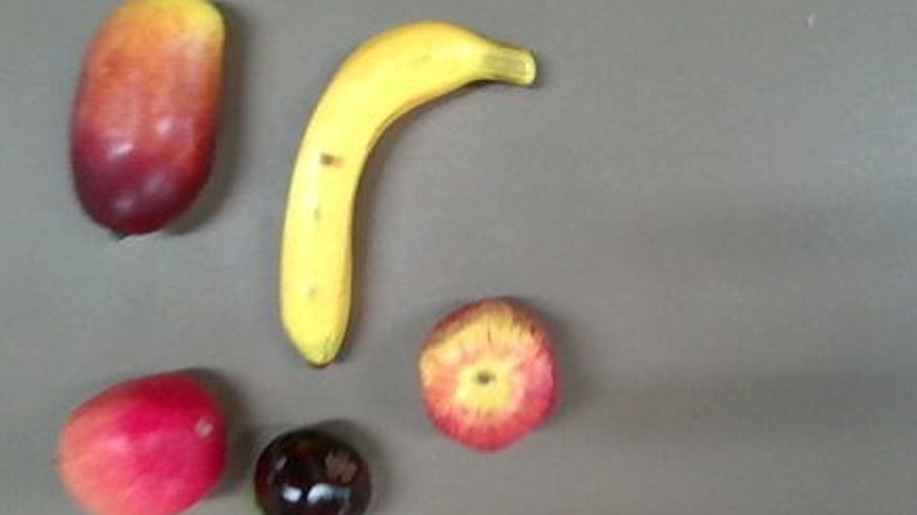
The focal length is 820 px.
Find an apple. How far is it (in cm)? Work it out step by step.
Position in the image: (488, 364)
Opposite edges: (474, 303), (503, 447)
Apparent size = √((503 - 474)² + (447 - 303)²) = 147 px
Actual size ≈ 7.1 cm
Distance from the camera = focal length · actual size / apparent size = 820 · 7.1 / 147 = 39.6 cm
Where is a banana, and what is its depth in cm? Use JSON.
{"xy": [415, 64], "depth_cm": 39.0}
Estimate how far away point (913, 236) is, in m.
0.43
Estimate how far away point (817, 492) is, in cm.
45.6
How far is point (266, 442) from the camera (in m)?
0.46
